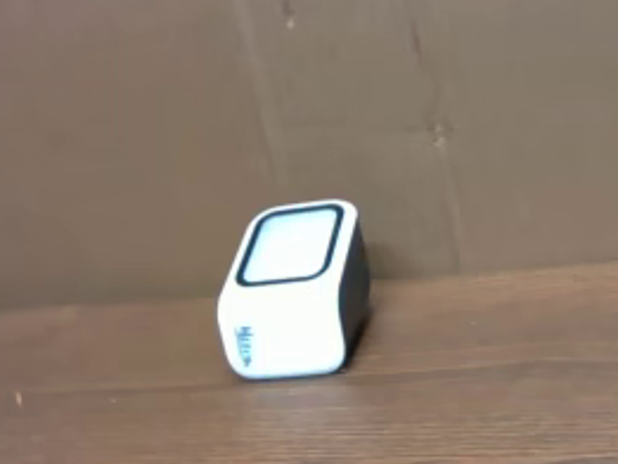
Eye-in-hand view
**Question:** Tell me if the spot at 237,76 is nearer to the camera than 50 in.
**Answer:** yes

**Question:** Tell me if the spot at 344,221 is nearer to the camera than 10 in.
**Answer:** no

**Question:** Tell me if the spot at 462,382 is nearer to the camera than 30 in.
**Answer:** yes

**Question:** Tell me if the spot at 76,254 is nearer to the camera than 50 in.
**Answer:** yes

**Question:** Tell me if the spot at 5,259 is nearer to the camera than 20 in.
**Answer:** no

**Question:** Tell me if the spot at 453,58 is nearer to the camera than 34 in.
**Answer:** yes

